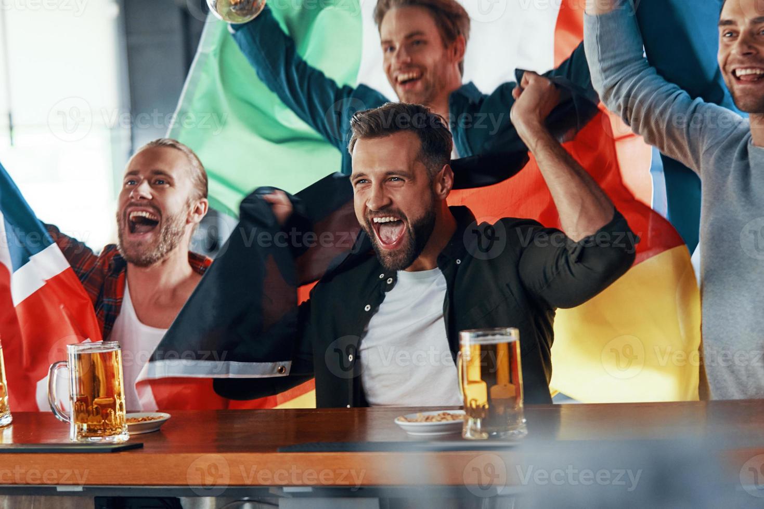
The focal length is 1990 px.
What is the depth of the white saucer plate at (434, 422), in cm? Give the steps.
Opposite edges: (395, 423), (463, 418)
Physical span ~ 9.8 cm
Apparent span = sqrt((463 - 395)**2 + (423 - 418)**2) = 68 px
Distance = focal length * physical span / apparent span = 1990 * 9.8 / 68 = 286.8 cm
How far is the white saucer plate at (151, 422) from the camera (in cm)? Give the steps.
Opposite edges: (126, 420), (171, 416)
Physical span ~ 6.8 cm
Apparent span = sqrt((171 - 126)**2 + (420 - 416)**2) = 45 px
Distance = focal length * physical span / apparent span = 1990 * 6.8 / 45 = 300.7 cm
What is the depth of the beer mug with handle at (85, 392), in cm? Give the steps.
Opposite edges: (88, 342), (88, 442)
Physical span ~ 14.6 cm
Apparent span = 442 - 342 = 100 px
Distance = focal length * physical span / apparent span = 1990 * 14.6 / 100 = 290.5 cm
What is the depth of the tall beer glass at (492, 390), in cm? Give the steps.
Opposite edges: (487, 329), (495, 439)
Physical span ~ 15.4 cm
Apparent span = sqrt((495 - 487)**2 + (439 - 329)**2) = 110 px
Distance = focal length * physical span / apparent span = 1990 * 15.4 / 110 = 278.6 cm
